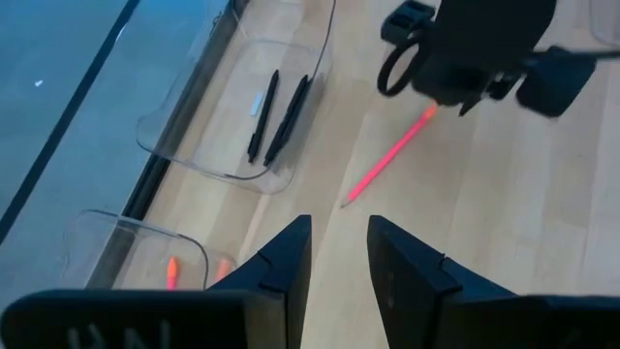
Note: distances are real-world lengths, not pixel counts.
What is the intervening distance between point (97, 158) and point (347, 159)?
1.625 m

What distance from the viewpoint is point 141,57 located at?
172.7cm

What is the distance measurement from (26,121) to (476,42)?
2.261 m

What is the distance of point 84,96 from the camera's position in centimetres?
171.2

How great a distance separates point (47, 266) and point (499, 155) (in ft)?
6.051

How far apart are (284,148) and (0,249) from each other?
1.845 metres

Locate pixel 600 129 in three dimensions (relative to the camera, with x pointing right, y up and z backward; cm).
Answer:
(35.5, 6.0, -38.4)

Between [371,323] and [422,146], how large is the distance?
0.740 feet

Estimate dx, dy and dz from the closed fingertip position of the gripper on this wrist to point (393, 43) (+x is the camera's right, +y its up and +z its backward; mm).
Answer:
(74, 160, -216)

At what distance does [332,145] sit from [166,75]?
1564 millimetres

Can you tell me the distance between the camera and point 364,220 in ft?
1.282

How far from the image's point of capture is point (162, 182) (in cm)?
44.3

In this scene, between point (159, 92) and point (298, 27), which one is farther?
point (159, 92)

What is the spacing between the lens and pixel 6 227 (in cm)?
153.0

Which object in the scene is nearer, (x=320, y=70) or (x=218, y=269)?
(x=218, y=269)

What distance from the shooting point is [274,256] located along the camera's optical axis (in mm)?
74

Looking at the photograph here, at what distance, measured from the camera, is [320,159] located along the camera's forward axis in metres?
0.422

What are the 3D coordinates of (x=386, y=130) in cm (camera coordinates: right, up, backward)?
(9.8, 6.4, -42.1)

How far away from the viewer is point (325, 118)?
0.438 meters

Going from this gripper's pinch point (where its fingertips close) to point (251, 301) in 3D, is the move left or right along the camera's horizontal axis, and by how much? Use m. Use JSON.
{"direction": "left", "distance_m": 0.018}

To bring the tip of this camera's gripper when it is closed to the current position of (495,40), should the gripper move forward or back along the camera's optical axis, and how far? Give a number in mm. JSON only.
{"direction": "forward", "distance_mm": 87}

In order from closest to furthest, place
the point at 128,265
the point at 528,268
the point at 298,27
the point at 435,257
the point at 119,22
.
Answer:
the point at 435,257 → the point at 528,268 → the point at 128,265 → the point at 298,27 → the point at 119,22

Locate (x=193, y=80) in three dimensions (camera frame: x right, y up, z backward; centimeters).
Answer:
(-18.1, 14.6, -47.1)

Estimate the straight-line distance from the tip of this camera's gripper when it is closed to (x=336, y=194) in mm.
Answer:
296

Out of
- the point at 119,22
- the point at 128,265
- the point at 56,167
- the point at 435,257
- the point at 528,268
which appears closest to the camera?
the point at 435,257

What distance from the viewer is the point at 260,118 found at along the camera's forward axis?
1.460 ft

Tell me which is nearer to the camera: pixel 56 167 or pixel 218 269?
pixel 218 269
